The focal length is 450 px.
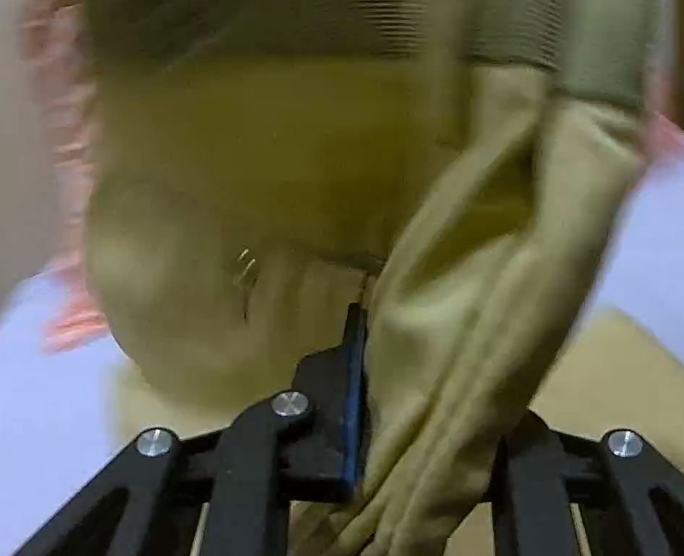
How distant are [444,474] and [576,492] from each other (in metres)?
0.026

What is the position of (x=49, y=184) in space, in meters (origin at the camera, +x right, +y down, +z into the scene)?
(-0.445, -0.119, 0.552)

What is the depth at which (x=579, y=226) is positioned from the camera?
0.190 feet

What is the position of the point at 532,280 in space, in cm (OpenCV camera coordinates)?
(2.9, 0.1, 6.2)

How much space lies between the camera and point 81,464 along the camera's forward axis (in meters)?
0.299

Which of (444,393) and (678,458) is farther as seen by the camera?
(678,458)

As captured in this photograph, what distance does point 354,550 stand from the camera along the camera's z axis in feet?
0.267

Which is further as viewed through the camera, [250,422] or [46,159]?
[46,159]

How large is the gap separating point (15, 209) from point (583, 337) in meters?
0.756

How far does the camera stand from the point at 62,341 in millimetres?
434

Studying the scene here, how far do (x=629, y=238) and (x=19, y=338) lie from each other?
756 millimetres

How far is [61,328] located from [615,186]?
0.552 metres

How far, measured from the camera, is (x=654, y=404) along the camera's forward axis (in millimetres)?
249

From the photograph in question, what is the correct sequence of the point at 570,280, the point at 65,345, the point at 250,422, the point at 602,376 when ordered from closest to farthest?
1. the point at 570,280
2. the point at 250,422
3. the point at 602,376
4. the point at 65,345

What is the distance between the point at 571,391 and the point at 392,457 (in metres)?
0.250

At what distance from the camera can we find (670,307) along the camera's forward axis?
0.329 meters

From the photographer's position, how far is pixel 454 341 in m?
0.074

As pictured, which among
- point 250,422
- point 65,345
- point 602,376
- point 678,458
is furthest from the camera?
point 65,345

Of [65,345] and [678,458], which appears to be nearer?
[678,458]

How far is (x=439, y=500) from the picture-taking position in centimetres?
7.0

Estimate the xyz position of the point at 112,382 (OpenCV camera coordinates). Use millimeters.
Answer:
(-222, 107, 381)

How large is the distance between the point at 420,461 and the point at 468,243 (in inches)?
1.61

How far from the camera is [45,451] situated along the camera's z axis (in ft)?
1.010
